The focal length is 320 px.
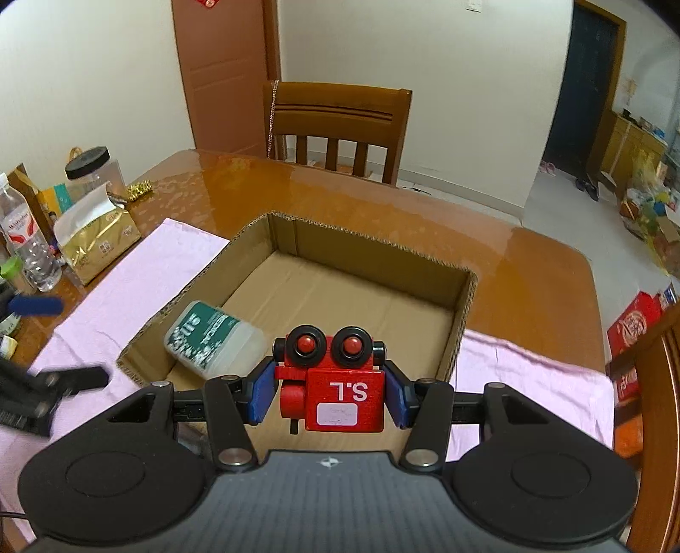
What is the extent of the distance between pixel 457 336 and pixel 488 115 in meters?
1.814

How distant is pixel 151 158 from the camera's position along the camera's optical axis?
48.29 inches

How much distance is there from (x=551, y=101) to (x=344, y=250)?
179.4 centimetres

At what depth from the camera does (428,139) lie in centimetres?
177.5

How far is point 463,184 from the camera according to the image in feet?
6.182

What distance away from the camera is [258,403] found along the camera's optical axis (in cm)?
10.0

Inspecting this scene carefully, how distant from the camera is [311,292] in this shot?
0.361 m

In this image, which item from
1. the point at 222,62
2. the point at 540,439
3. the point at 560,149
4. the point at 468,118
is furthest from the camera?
the point at 560,149

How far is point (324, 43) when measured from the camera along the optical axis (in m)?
1.535

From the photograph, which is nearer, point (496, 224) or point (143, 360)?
point (143, 360)

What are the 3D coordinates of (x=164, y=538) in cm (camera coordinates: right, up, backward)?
(-2.5, -3.7, -3.2)

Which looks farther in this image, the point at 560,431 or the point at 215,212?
the point at 215,212

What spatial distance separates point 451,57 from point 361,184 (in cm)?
148.4

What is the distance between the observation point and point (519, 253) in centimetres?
43.1

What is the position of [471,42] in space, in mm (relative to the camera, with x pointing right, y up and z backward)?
(762, 1354, -1186)

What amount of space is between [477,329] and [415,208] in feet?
0.805

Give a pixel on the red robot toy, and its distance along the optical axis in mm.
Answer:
(336,383), 121 mm

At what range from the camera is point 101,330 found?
336 mm
